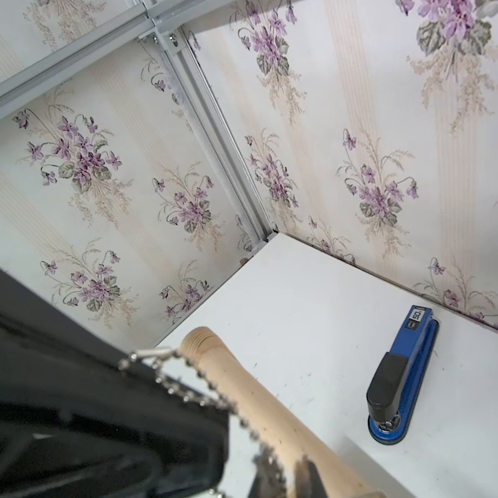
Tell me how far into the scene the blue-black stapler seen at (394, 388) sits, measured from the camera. The blue-black stapler seen at (394, 388) sits about 34.4 centimeters away.
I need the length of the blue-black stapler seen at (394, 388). 15.2 centimeters end to end.
